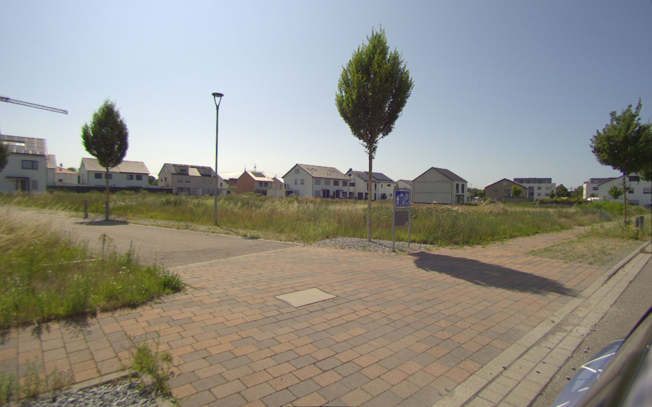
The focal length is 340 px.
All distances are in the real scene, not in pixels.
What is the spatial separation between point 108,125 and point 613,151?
24.3 m

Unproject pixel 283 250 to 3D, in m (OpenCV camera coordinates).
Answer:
(-0.94, 1.21, 8.31)

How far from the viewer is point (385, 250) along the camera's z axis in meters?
8.37

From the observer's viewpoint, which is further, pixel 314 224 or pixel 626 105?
pixel 626 105

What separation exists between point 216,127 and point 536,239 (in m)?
13.1

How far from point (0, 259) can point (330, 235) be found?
26.7ft

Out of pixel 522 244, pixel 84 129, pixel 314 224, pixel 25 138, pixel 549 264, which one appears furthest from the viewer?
pixel 25 138

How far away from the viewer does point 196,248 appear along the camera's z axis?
8.21m

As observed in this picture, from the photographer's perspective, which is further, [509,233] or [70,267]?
[509,233]

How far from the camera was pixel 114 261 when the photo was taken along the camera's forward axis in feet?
19.0

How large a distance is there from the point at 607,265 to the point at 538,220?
842 cm

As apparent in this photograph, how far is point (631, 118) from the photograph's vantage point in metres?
14.5

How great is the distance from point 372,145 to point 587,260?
6.06m

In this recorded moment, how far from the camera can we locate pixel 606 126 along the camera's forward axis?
1572 cm

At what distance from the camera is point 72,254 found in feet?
19.4

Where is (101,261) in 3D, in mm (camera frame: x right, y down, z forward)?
(-3812, 1035, 5828)

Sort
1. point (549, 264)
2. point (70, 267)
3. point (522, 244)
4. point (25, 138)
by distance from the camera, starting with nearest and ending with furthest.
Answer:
point (70, 267) → point (549, 264) → point (522, 244) → point (25, 138)

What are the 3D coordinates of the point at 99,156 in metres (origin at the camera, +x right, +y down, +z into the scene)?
(-11.29, -2.12, 17.15)

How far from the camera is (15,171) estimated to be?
49.0 metres

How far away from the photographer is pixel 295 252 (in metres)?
8.01

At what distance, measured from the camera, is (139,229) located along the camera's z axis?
1239 cm

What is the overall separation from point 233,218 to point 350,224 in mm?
5527

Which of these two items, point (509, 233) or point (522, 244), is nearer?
point (522, 244)
